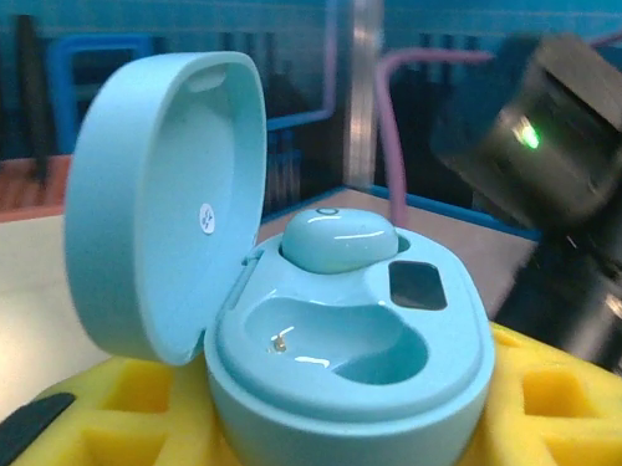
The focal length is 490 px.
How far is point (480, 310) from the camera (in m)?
0.071
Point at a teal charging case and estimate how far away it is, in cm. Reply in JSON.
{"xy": [345, 359], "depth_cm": 6.7}
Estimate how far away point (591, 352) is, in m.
0.192
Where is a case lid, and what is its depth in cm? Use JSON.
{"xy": [164, 210], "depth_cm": 6.7}
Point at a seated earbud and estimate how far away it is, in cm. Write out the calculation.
Position in the image: (338, 239)
Endpoints: (281, 241), (397, 241)
Size in the image = 397 − 281 = 116 px
Actual size ≈ 2.0 cm
Distance = focal length × actual size ÷ size in the image = 490 × 2.0 ÷ 116 = 8.4 cm
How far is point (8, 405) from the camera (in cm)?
32.0
